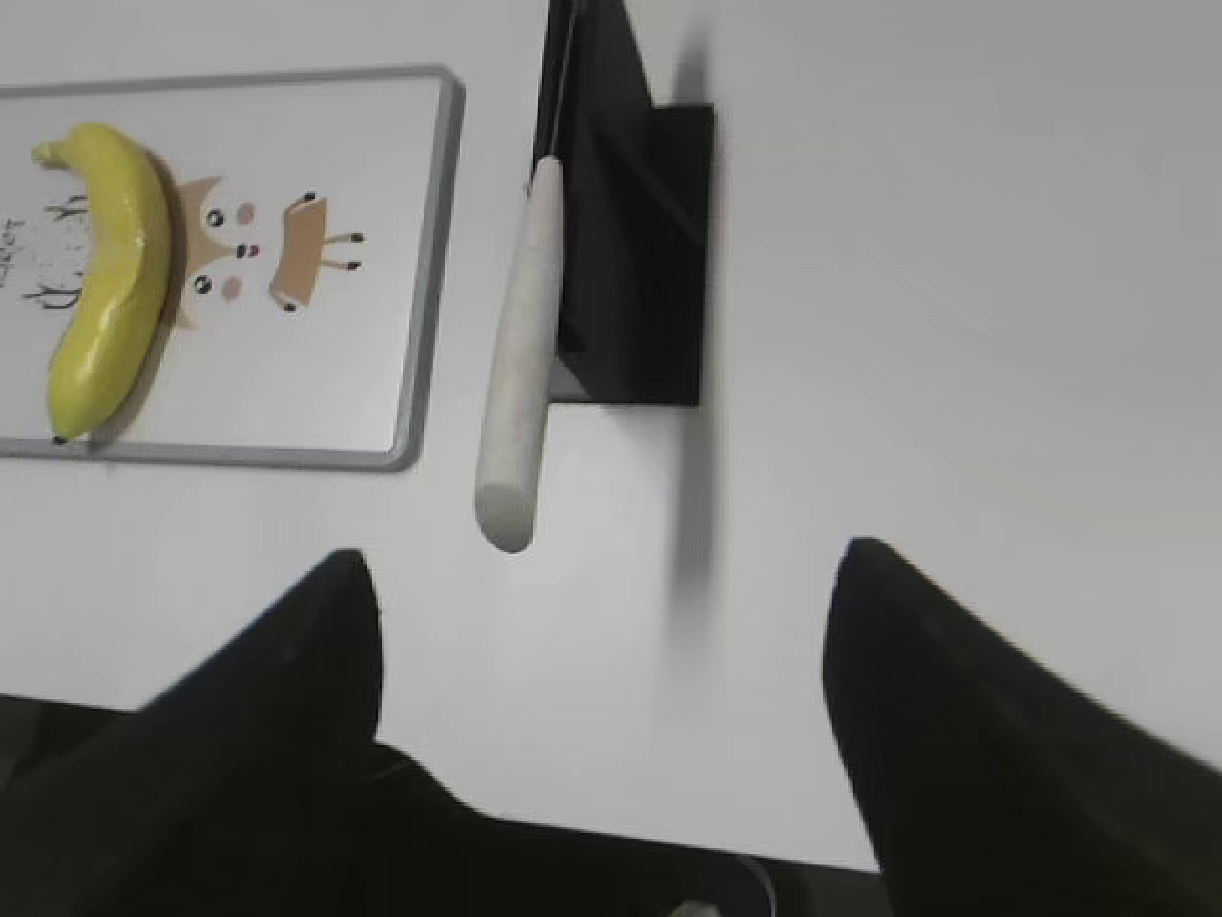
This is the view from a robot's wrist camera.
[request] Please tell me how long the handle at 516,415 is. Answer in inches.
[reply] 5.3
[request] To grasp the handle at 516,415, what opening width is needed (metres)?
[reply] 0.018
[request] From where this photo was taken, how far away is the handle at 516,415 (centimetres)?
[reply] 28.3
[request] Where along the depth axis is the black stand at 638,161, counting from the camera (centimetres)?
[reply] 37.9
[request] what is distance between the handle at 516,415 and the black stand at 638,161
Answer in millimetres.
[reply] 147
